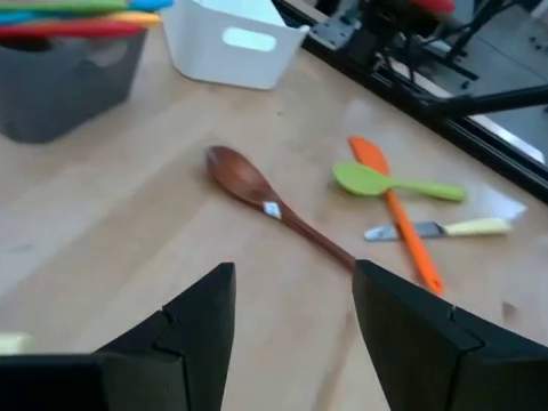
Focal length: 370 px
How far does the TCP still need to travel forward to reach the level of the wooden spoon at pixel <238, 176>? In m, please. around 0.211 meters
How far do I need to slide sideways to line up with the wooden spoon at pixel <238, 176>? In m, please. 0.028 meters to the left
What is the Euclidean distance from the gripper fingertips to the cream-handled knife at pixel <486, 226>? In m, please. around 0.388 meters
Camera distance of the orange handle at pixel <367, 153>? In m, please. around 0.430 meters
The orange handle at pixel <367, 153> sideways from the fingers: how far? In m, please. 0.116 meters to the right
